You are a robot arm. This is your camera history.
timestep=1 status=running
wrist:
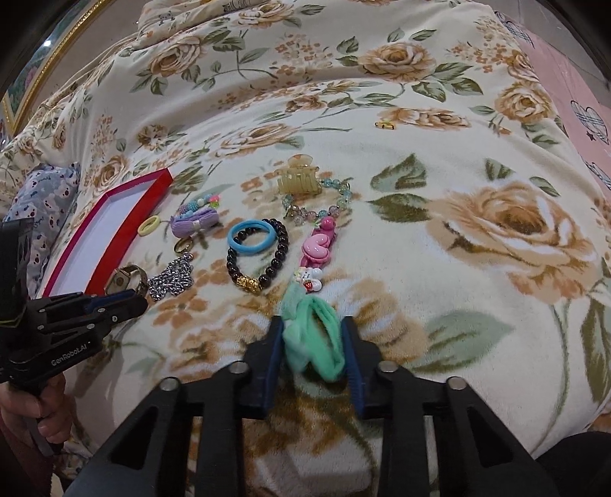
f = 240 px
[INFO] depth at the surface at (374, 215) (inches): 6.8
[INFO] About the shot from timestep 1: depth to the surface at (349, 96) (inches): 15.4
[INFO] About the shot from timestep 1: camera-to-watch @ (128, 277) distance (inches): 8.0
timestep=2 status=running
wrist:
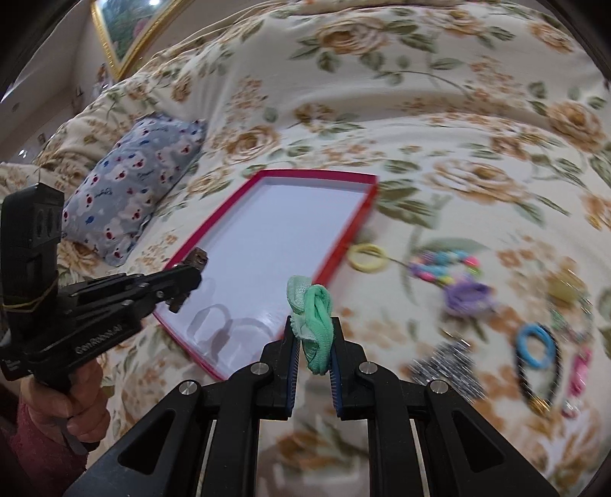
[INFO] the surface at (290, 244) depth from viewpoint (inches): 11.0
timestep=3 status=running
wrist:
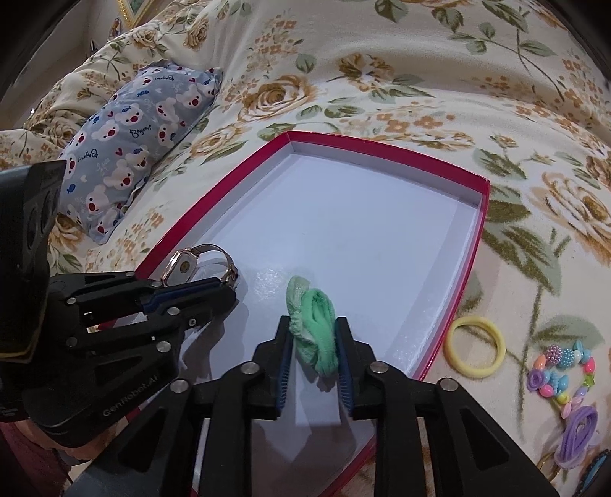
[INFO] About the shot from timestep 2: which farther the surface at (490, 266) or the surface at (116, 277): surface at (490, 266)
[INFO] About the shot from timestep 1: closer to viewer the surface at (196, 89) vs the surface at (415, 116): surface at (415, 116)
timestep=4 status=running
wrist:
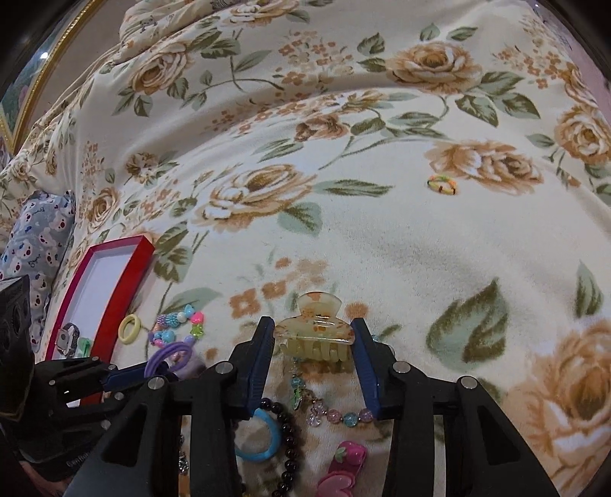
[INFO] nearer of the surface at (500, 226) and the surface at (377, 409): surface at (377, 409)
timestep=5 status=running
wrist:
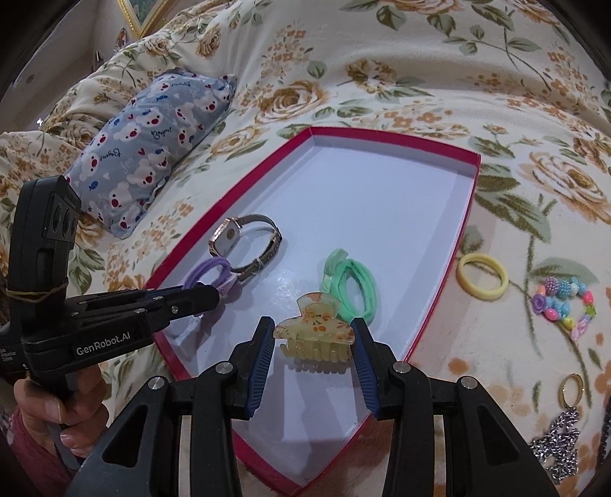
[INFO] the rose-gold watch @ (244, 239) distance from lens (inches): 8.6
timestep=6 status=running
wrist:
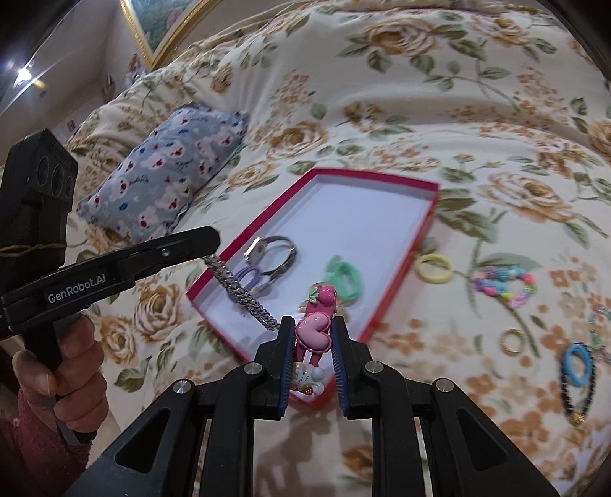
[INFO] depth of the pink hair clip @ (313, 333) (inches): 4.4
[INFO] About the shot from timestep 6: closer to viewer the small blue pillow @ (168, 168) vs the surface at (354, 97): surface at (354, 97)
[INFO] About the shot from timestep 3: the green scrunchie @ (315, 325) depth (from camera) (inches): 4.2
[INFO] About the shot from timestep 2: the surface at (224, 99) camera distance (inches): 21.6
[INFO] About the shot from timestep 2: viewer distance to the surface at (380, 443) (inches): 1.7
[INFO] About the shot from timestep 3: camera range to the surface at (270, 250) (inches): 7.0
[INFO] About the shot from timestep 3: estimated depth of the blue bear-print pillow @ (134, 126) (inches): 14.3
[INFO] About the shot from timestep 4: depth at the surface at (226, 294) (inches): 7.3
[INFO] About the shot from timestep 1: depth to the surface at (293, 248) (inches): 6.8
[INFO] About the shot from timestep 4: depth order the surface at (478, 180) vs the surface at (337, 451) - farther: surface at (478, 180)
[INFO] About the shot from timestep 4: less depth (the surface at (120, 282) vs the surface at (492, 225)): surface at (492, 225)
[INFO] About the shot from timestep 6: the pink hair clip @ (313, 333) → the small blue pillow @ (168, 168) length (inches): 25.4
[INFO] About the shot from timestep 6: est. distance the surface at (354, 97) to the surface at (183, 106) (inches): 24.2
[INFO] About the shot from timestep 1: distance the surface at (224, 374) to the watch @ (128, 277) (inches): 8.4
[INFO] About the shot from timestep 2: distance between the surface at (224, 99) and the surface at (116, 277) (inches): 25.5
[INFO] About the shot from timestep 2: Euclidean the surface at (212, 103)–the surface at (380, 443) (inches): 33.0
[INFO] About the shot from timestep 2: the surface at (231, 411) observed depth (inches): 2.1
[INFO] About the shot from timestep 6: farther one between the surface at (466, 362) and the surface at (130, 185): surface at (130, 185)
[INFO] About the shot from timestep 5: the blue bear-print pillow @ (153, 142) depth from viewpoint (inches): 16.7
